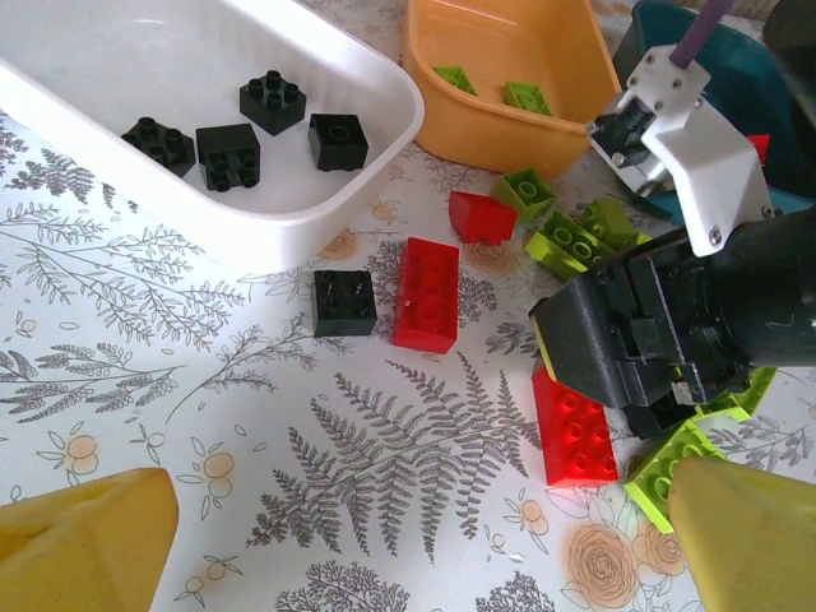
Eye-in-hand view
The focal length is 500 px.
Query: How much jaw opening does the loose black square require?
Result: 3.2cm
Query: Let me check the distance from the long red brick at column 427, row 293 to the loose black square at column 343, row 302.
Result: 4.8cm
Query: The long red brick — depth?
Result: 27.9cm
